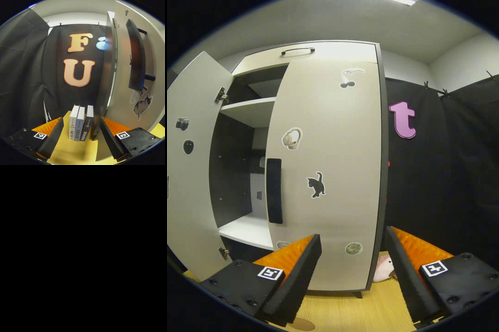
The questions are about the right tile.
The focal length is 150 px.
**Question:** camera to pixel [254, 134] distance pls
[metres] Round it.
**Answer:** 0.59 m

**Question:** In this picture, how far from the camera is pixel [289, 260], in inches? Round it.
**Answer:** 3 in

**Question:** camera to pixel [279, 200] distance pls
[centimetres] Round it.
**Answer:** 24 cm

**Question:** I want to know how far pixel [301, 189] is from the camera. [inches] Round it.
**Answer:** 11 in

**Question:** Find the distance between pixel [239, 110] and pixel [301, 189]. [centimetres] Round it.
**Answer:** 36 cm

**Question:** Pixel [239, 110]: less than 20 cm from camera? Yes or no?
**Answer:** no

